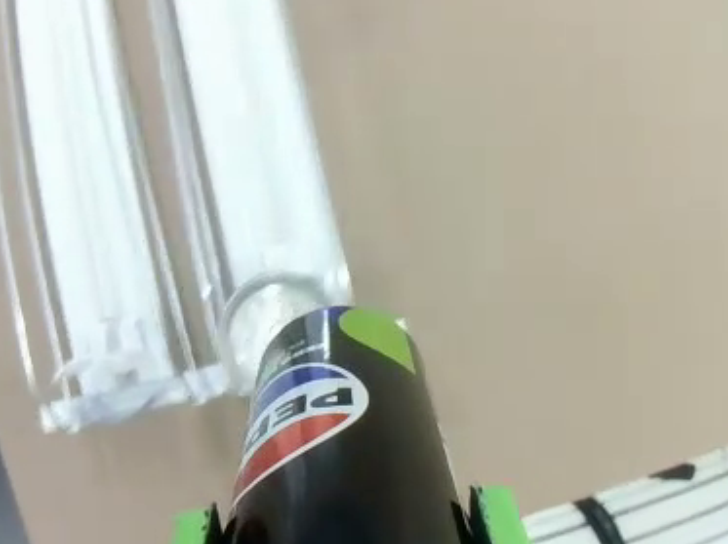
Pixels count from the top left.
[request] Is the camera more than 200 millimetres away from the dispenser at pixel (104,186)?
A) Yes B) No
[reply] A)
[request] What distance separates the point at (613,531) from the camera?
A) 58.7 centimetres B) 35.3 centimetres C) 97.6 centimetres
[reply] A)
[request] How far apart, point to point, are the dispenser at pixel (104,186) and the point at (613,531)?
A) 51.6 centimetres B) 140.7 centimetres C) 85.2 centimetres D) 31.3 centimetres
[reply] A)
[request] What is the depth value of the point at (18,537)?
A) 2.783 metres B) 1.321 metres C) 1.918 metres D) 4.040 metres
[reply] B)
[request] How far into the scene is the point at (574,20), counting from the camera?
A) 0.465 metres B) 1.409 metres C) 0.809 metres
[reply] A)
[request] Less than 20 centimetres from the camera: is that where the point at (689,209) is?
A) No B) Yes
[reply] A)
